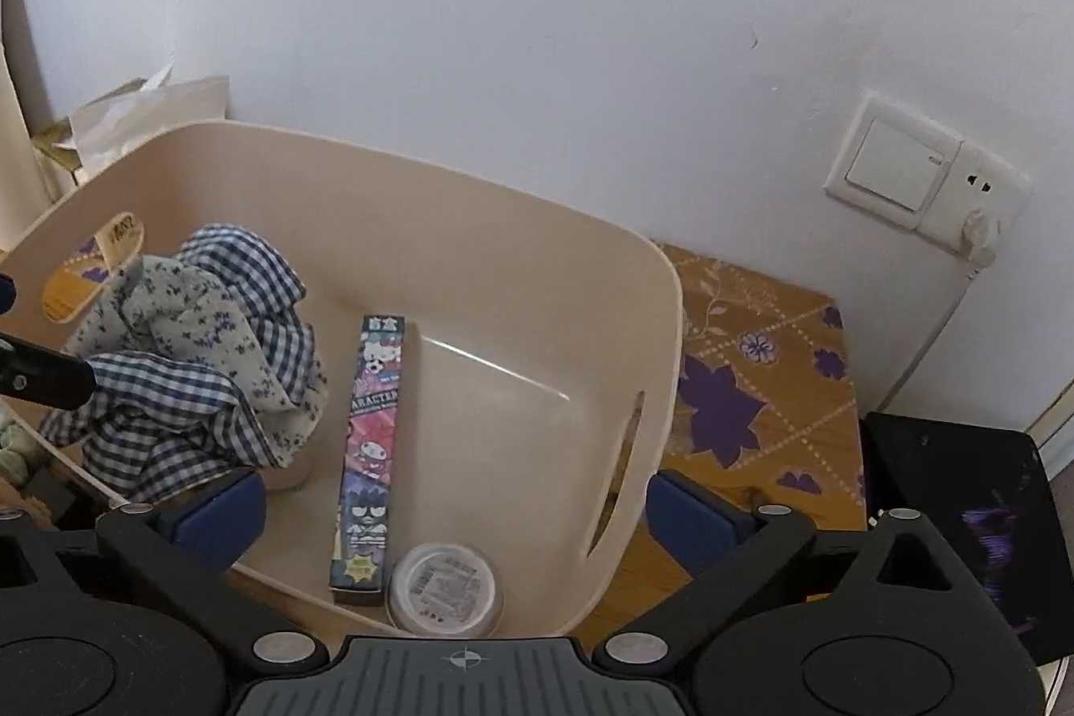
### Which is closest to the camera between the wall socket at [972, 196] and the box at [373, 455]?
box

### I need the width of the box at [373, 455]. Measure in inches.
0.9

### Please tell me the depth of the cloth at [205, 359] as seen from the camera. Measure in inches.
8.7

